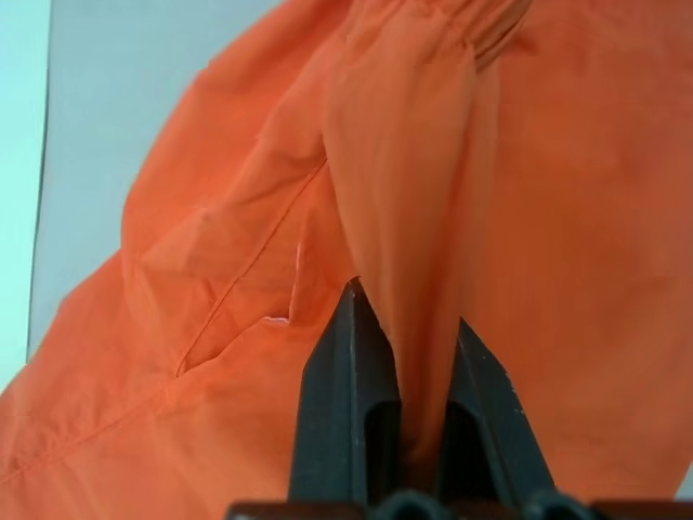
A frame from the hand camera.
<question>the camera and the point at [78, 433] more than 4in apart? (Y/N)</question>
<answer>Y.</answer>
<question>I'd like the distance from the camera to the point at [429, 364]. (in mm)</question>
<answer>Approximately 67mm.</answer>
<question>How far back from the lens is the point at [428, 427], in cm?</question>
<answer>Approximately 6.5cm.</answer>
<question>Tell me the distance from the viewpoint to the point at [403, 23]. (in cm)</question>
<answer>Approximately 7.3cm.</answer>
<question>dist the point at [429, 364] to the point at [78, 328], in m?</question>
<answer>Approximately 0.142m.</answer>
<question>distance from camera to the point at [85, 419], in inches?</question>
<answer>Approximately 5.7in.</answer>
